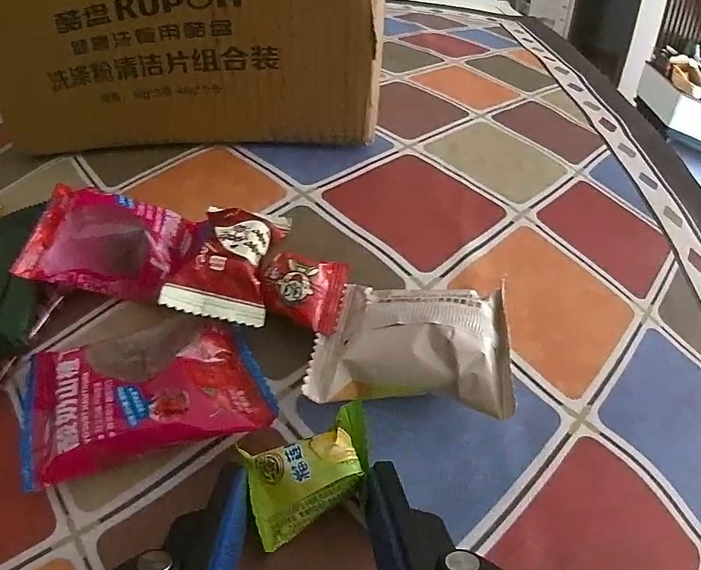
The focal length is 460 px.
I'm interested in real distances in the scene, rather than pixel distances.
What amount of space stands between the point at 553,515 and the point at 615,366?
7.0 cm

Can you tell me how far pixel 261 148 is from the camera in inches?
9.58

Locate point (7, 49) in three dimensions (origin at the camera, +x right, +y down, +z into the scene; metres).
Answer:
(-0.186, -0.144, 0.184)

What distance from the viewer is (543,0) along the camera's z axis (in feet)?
9.03

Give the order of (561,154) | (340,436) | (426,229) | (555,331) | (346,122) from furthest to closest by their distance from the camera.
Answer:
1. (561,154)
2. (346,122)
3. (426,229)
4. (555,331)
5. (340,436)

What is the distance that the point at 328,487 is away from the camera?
107 mm

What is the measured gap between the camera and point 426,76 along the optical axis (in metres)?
0.33

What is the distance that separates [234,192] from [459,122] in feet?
0.50

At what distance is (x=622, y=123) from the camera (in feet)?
1.04

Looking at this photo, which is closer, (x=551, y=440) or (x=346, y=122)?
(x=551, y=440)

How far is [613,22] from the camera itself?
2.33 m

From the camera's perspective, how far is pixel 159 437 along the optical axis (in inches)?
4.51

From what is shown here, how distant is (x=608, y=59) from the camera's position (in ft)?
8.06

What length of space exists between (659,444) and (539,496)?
0.188 ft

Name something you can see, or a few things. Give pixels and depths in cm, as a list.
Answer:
- small green sachet (304, 487): 10.7 cm
- chequered tablecloth (563, 255): 19.7 cm

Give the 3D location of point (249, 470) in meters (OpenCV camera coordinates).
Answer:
(-0.026, 0.049, 0.113)

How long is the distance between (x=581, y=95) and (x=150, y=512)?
422 mm

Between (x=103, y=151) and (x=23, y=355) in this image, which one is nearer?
(x=23, y=355)
